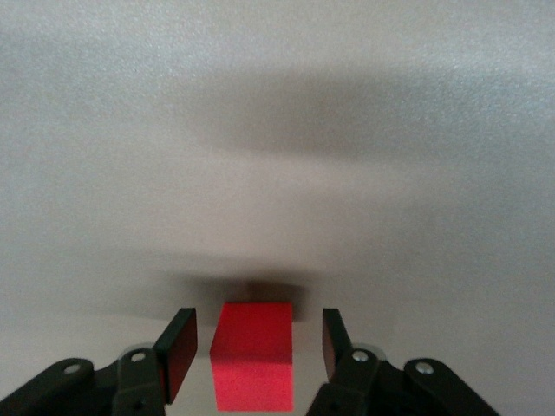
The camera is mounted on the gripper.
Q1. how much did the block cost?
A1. Can't tell the block's price from a photo.

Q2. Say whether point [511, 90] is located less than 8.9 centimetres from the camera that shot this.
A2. no

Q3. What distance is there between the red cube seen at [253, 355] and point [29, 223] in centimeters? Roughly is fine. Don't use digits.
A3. twelve centimetres

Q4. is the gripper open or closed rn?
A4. Open

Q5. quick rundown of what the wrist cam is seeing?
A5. A red block sits between two black gripper fingers at the bottom of the frame. The fingers are spread apart, with visible screws on them. The rest of the view is a plain greyish surface with soft shadows.

